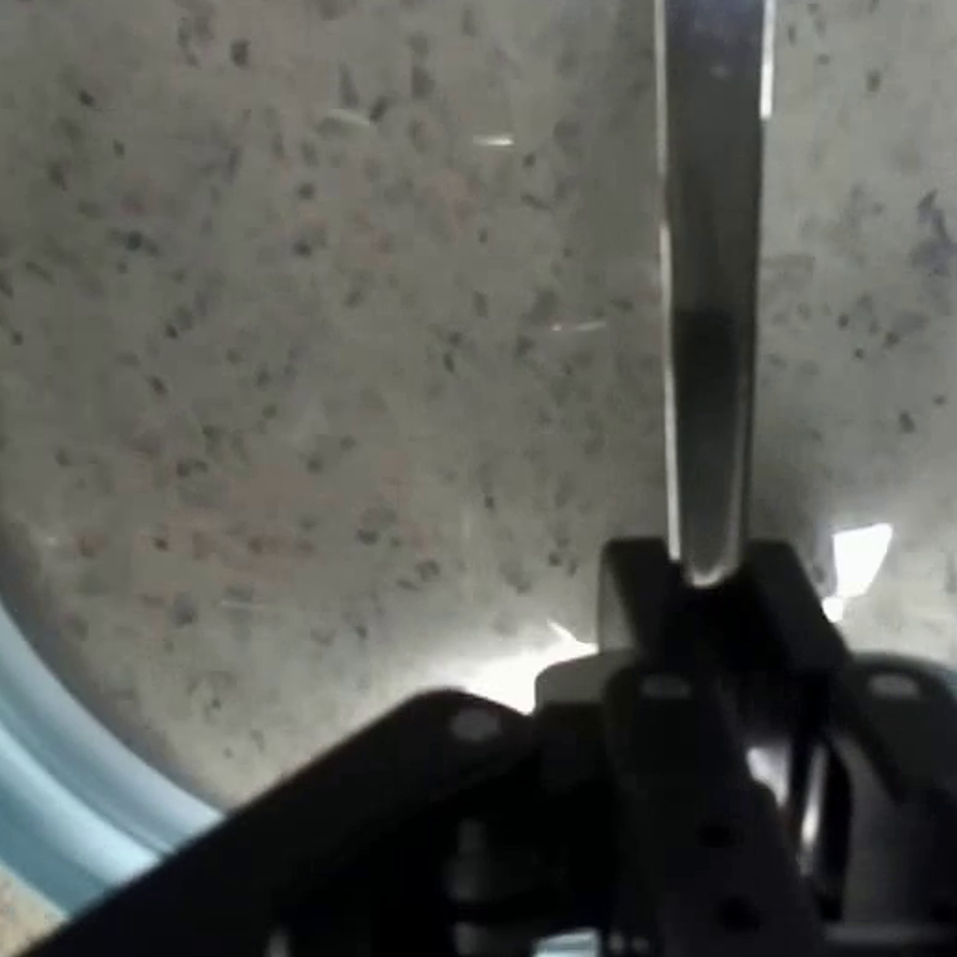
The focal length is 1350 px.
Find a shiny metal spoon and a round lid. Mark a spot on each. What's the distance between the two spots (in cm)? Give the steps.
Shiny metal spoon: at (717, 187), depth ≈ 16.3 cm
Round lid: at (289, 289), depth ≈ 17.7 cm
Difference across the image ≈ 5.4 cm
Depth difference = 17.7 − 16.3 = 1.4 cm
Straight-line distance = √(difference across the image² + depth difference²) = √(5.4² + 1.4²) = 5.6 cm
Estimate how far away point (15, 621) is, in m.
0.18
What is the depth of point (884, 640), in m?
0.19
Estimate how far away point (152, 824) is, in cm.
18.2
